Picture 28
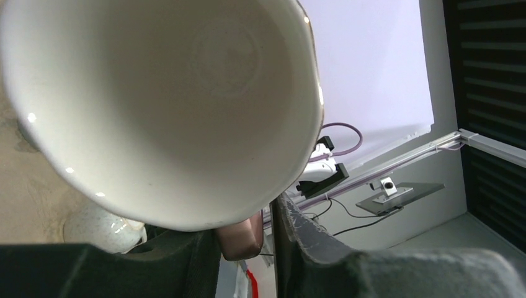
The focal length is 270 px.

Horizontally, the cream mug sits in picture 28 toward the left.
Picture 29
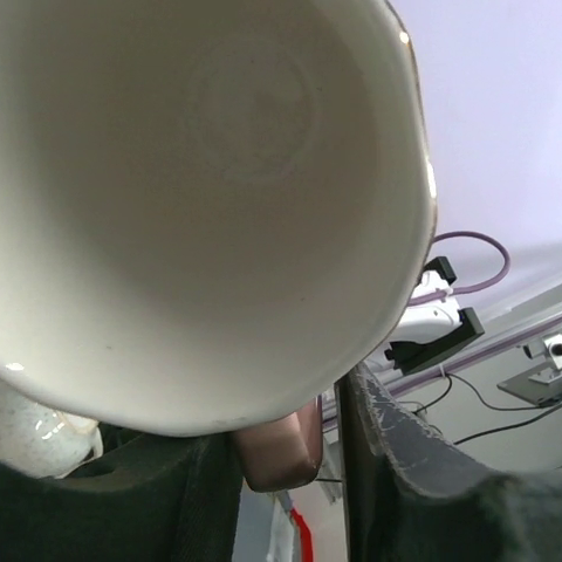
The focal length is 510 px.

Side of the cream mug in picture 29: left.
